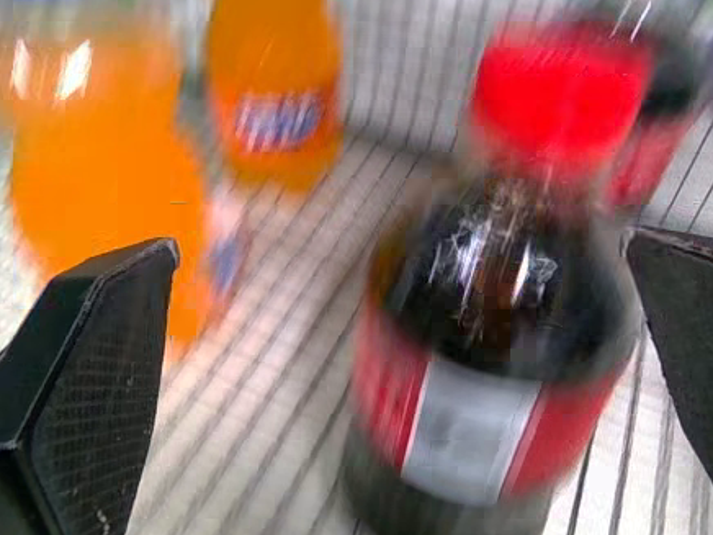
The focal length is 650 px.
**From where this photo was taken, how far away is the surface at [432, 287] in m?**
0.15 m

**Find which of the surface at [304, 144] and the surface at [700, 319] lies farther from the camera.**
the surface at [304, 144]

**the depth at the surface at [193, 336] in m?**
0.28 m

